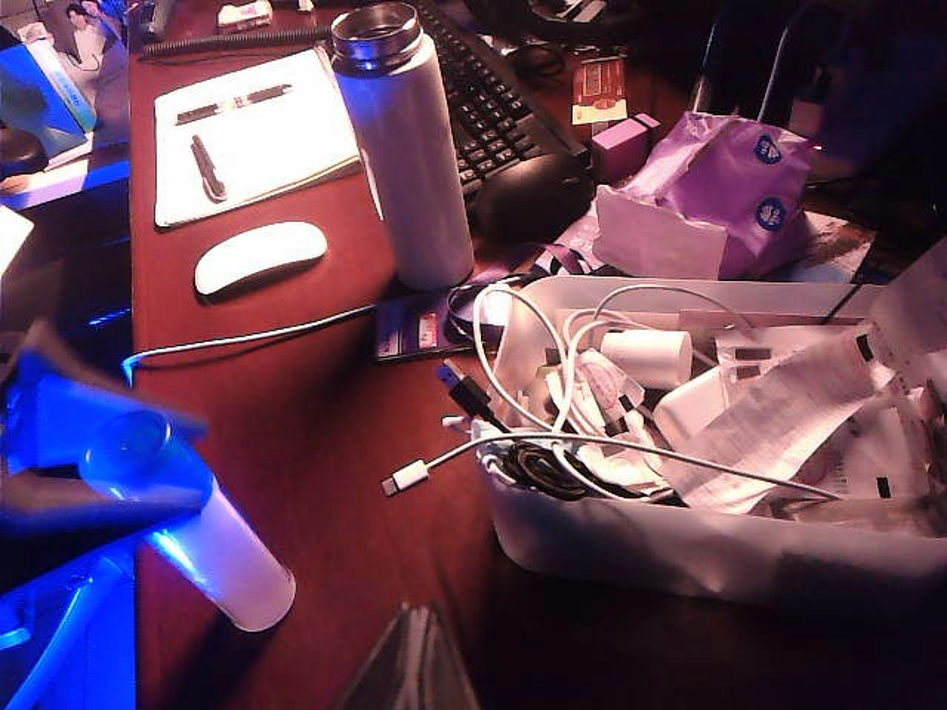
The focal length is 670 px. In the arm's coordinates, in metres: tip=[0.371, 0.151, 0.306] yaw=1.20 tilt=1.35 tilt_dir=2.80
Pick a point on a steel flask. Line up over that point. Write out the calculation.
Steel flask: at (407, 148)
Going straight down, the gripper lands: below the image
Gap right in the image ≈ -0.065 m
Gap up in the image ≈ 0.369 m
Image right, in the arm's axes = (cos(yaw), sin(yaw)) = (cos(1.20), sin(1.20)) = (0.362, 0.932)
Image up, in the arm's axes = (-sin(yaw), cos(yaw)) = (-0.932, 0.362)
Move = gap right × image right + gap up × image up = -0.065 × (0.362, 0.932) + 0.369 × (-0.932, 0.362) = (-0.367, 0.073) m
New position = tip + move = (0.371, 0.151) + (-0.367, 0.073) = (0.004, 0.224) m
Distance to move = √((-0.367)² + 0.073²) = 0.374 m
Already lined up (within 0.02 m)? 0.374 ≥ 0.02, so no
